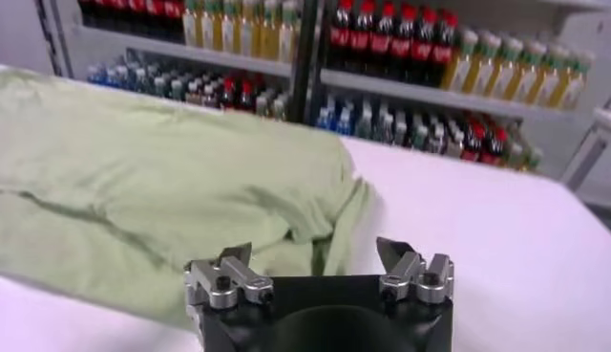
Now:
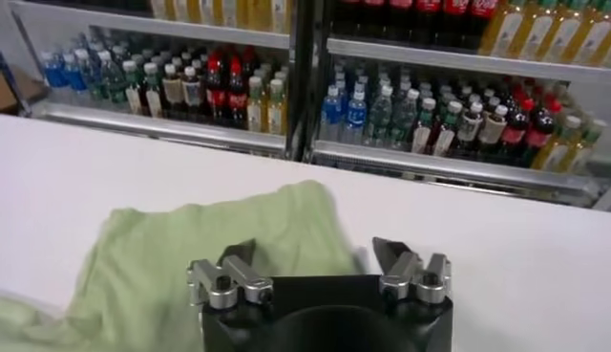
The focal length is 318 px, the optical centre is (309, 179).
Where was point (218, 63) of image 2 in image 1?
[231, 85]
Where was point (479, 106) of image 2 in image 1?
[441, 132]
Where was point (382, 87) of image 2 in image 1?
[364, 112]
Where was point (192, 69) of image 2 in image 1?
[210, 88]
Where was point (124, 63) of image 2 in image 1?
[155, 79]
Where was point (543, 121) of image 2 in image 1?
[493, 147]
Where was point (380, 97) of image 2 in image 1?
[362, 119]
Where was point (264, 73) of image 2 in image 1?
[269, 95]
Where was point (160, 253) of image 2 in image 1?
[208, 151]
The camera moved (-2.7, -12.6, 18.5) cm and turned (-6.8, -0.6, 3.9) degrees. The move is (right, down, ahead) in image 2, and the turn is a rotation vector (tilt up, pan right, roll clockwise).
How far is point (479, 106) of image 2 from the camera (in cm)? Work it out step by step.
In image 1: (441, 132)
Lens distortion: small
Without the rotation = (441, 132) rotated by (6.8, 0.6, -3.9) degrees = (444, 83)
Shift in x = 444 - 479 = -35 px
Pixels from centre = 444 - 309 = 135 px
Depth = (focal length * move right - pixels from centre * move ahead) / shift = (318 * (-2.7) - 135 * 18.5) / (-35) = (-858.6 - 2497.5) / (-35) = -3356.1 / (-35) = 95.9 cm
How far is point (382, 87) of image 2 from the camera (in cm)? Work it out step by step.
In image 1: (364, 112)
Lens distortion: small
Without the rotation = (364, 112) rotated by (6.8, 0.6, -3.9) degrees = (363, 67)
Shift in y = 67 - 87 = -20 px
Pixels from centre = 67 - 179 = -112 px
Depth = (focal length * move down - pixels from centre * move ahead) / shift = (318 * (-12.6) - (-112) * 18.5) / (-20) = (-4006.8 - (-2072)) / (-20) = -1934.8 / (-20) = 96.7 cm
